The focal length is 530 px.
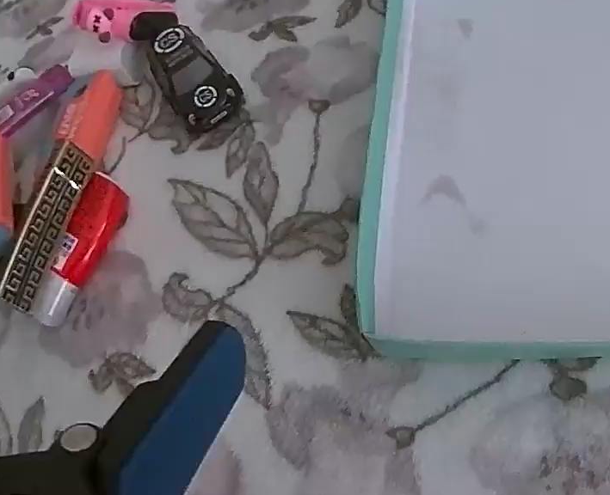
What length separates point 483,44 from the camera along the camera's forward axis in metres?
0.231

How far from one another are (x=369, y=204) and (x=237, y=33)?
6.16 inches

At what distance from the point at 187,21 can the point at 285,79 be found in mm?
95

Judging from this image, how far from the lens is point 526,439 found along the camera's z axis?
0.164 meters

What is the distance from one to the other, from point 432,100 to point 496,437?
0.146 meters

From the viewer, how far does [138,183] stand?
0.842ft

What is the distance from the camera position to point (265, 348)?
0.674ft

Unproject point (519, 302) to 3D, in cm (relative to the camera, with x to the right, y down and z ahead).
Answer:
(7.7, 2.2, 18.2)

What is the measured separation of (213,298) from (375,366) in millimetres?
73

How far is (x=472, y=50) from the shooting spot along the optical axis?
0.231m

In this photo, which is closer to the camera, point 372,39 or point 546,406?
point 546,406

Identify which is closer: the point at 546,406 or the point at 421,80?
the point at 546,406

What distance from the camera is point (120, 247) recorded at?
24.5 centimetres

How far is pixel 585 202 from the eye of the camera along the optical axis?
188 millimetres

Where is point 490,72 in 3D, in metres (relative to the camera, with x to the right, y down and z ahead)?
(0.084, -0.081, 0.224)

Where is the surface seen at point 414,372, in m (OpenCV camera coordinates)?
(0.037, 0.046, 0.185)

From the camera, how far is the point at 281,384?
19.8 centimetres

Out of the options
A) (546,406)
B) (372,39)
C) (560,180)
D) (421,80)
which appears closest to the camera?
(546,406)

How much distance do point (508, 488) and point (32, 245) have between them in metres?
0.213

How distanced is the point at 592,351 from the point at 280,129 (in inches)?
6.57

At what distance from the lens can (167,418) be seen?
3.38 inches

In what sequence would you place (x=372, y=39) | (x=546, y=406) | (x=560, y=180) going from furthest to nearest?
1. (x=372, y=39)
2. (x=560, y=180)
3. (x=546, y=406)

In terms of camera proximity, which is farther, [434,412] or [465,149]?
[465,149]
